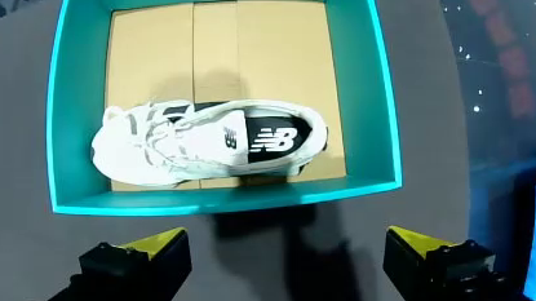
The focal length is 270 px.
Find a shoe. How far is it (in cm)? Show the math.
Location: (162, 144)
Opposite edges: (209, 105), (210, 178)
Span in pixels = √((210 - 209)² + (178 - 105)²) = 73 px
True span ≈ 7.5 cm
Distance from the camera = focal length · true span / span in pixels = 270 · 7.5 / 73 = 27.7 cm
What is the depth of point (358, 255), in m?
0.396
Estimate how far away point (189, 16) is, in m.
0.373
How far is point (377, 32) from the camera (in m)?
0.279
